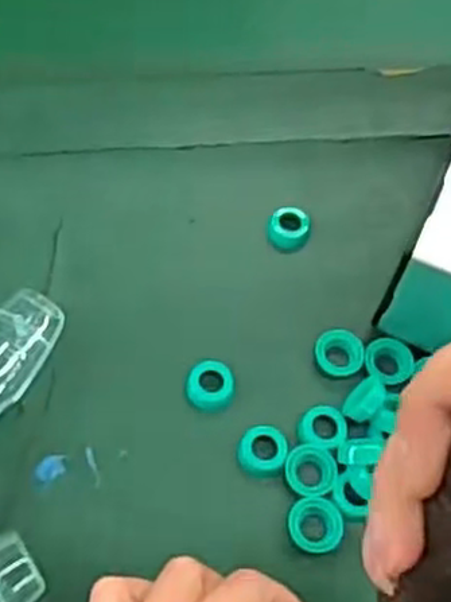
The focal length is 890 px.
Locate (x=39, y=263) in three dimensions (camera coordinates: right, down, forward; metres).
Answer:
(-0.091, -0.019, 0.434)

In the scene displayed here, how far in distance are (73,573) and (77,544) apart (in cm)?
1.1

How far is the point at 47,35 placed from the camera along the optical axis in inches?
48.04

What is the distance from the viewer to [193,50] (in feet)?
4.34

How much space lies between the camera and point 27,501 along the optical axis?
1.244ft

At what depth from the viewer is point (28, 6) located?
1200 millimetres

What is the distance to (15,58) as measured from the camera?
1.20 metres

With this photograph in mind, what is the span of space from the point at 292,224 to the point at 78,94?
14.5cm

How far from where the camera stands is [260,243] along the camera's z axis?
455 mm

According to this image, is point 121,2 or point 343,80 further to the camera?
point 121,2

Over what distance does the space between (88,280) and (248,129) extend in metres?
0.13

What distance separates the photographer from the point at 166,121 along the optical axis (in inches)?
19.14

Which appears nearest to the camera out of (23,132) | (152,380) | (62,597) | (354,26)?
(62,597)

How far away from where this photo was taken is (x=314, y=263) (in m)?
0.45

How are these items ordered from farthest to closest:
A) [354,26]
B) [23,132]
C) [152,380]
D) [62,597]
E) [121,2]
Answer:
1. [354,26]
2. [121,2]
3. [23,132]
4. [152,380]
5. [62,597]

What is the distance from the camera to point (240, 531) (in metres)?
0.38

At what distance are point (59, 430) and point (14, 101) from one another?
0.618 feet

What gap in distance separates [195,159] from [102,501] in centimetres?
18.6

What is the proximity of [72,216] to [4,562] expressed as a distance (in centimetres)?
17.1

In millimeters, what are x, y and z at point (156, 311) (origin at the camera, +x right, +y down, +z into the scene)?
(-33, 5, 433)

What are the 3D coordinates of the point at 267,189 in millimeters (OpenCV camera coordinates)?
(22, -59, 468)

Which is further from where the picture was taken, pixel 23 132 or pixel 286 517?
pixel 23 132

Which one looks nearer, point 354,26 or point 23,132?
point 23,132
